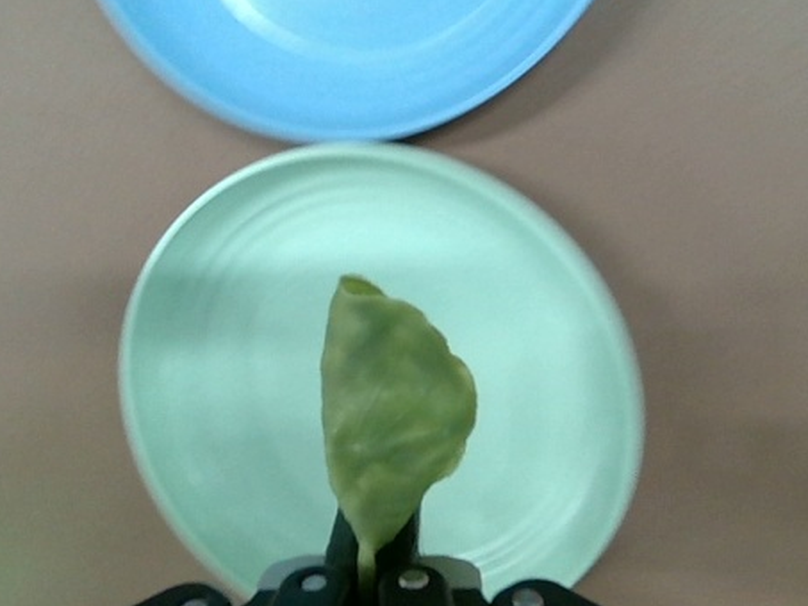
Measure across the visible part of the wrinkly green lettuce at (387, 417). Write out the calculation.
Actual size ≈ 3.2 cm
Edge pixels: (323, 420), (474, 414)
Apparent size = √((474 − 323)² + (420 − 414)²) = 151 px
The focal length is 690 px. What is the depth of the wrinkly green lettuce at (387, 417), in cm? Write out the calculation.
Distance from the camera = focal length × actual size / apparent size = 690 × 3.2 / 151 = 14.6 cm
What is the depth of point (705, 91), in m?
0.227
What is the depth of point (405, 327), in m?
0.143
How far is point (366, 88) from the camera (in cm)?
24.8
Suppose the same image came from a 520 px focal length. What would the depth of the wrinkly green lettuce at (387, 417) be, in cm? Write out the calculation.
Distance from the camera = focal length × actual size / apparent size = 520 × 3.2 / 151 = 11.0 cm
